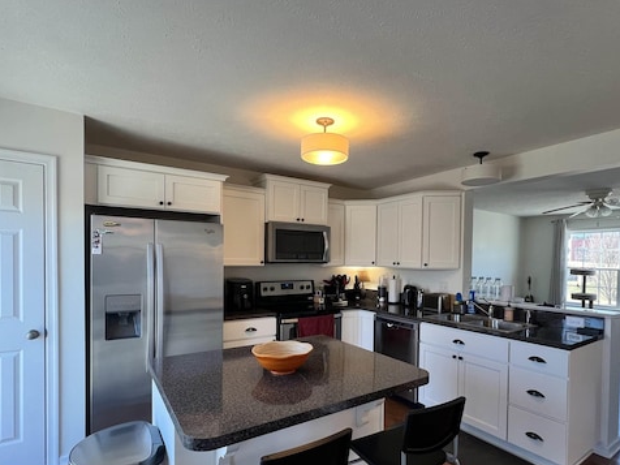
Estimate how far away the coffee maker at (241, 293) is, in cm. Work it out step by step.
Edges: (238, 278), (238, 311)
Actual size: about 33.2 cm
Size in pixels = 311 - 278 = 33 px
Focal length: about 350 px
Distance = focal length * actual size / size in pixels = 350 * 33.2 / 33 = 352.1 cm
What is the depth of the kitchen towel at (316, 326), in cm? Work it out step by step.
Edges: (297, 325), (335, 325)
Actual size: about 38.5 cm
Size in pixels = 335 - 297 = 38 px
Distance = focal length * actual size / size in pixels = 350 * 38.5 / 38 = 354.6 cm
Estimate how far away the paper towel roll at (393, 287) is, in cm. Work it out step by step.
Edges: (394, 274), (394, 303)
Actual size: about 35.4 cm
Size in pixels = 303 - 274 = 29 px
Distance = focal length * actual size / size in pixels = 350 * 35.4 / 29 = 427.2 cm
